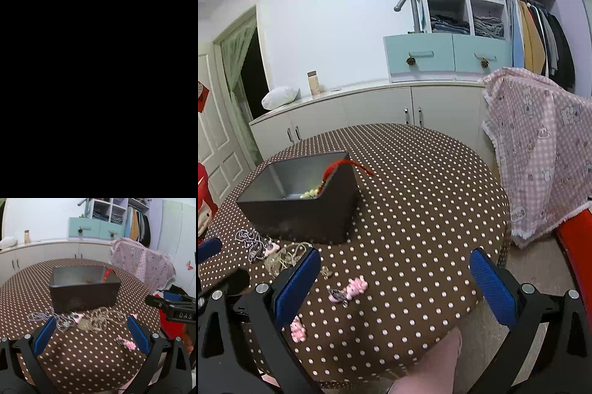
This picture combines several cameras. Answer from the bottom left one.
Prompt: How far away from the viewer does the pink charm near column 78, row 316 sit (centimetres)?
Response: about 17.7 centimetres

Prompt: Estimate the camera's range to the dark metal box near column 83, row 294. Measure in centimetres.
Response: about 16.9 centimetres

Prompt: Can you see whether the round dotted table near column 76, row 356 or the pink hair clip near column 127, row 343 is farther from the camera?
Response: the pink hair clip

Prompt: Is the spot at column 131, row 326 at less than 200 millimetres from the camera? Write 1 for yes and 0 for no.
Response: 1

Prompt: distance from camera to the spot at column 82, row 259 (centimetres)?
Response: about 48.8 centimetres

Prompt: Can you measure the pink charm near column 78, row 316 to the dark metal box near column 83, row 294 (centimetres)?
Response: about 4.5 centimetres

